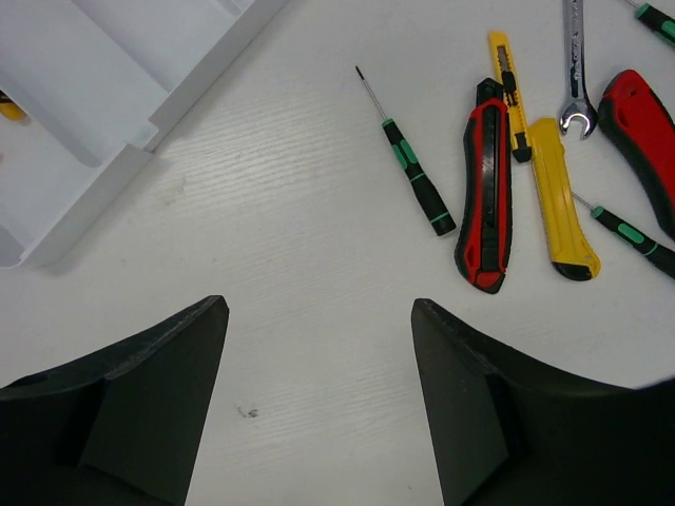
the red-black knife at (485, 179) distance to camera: 11.9 inches
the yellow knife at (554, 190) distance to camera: 12.1 inches
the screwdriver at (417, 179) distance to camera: 12.2 inches
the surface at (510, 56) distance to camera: 12.2 inches
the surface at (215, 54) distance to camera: 11.6 inches
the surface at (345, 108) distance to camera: 12.6 inches
